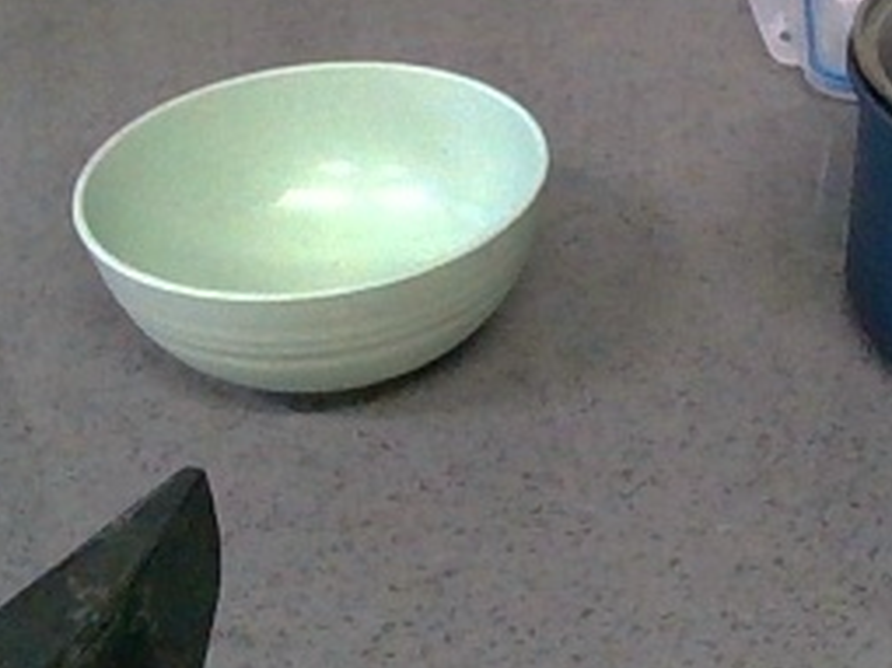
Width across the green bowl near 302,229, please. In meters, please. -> 0.124 m.
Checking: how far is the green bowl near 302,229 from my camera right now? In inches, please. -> 18.0 in.
